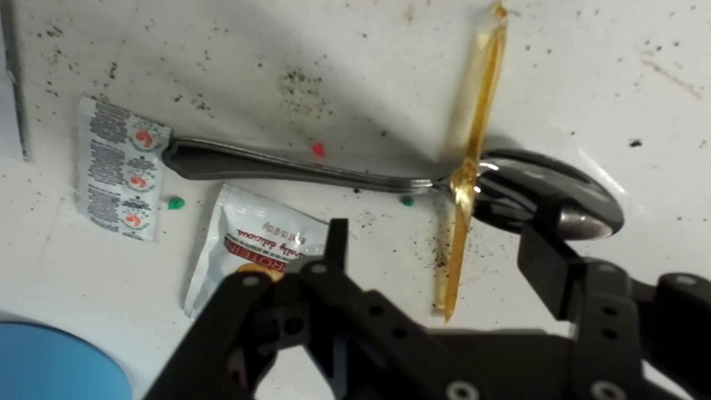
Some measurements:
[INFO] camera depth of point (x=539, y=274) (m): 0.147
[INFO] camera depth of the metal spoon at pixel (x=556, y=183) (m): 0.157
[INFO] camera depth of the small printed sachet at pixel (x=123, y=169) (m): 0.190
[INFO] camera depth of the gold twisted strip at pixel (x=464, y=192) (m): 0.174
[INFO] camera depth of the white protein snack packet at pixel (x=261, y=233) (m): 0.202
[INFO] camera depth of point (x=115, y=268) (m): 0.239
